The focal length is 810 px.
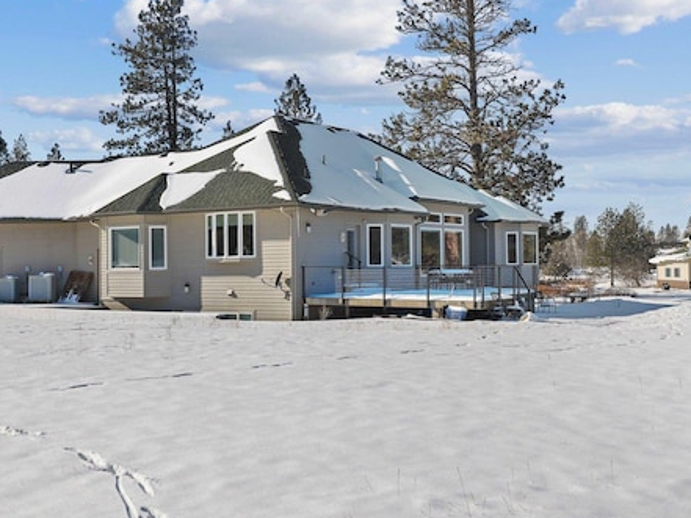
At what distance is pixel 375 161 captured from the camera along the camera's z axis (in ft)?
89.6

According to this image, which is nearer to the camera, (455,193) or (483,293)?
(483,293)

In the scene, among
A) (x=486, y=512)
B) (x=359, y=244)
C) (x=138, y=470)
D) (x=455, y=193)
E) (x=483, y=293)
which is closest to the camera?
(x=486, y=512)

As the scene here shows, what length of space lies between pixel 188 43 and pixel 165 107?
149 inches

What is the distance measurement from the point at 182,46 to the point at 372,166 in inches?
870

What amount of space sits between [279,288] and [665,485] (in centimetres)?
1656

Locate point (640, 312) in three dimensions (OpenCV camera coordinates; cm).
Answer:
(905, 163, 2487)

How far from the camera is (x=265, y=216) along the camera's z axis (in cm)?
2162

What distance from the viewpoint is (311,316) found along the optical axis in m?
21.6

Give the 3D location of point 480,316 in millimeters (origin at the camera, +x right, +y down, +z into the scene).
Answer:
(3460, 1487, 20797)

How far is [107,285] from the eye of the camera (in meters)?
23.8

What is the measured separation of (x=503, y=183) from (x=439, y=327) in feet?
61.2

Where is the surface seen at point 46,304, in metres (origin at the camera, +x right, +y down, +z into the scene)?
(-9.46, 1.43, 25.62)

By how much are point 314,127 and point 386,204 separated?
5.55m

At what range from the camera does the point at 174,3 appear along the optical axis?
44.4 m

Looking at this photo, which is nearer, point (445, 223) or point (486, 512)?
point (486, 512)

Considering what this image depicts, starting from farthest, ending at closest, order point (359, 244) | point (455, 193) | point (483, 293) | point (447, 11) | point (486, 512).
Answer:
point (447, 11), point (455, 193), point (359, 244), point (483, 293), point (486, 512)

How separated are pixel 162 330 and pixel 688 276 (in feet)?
148

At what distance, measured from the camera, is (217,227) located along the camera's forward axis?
22339 millimetres

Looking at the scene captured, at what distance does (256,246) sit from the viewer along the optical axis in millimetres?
21781

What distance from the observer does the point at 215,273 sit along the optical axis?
22.4 m

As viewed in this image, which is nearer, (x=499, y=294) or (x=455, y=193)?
(x=499, y=294)

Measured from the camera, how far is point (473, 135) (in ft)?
108
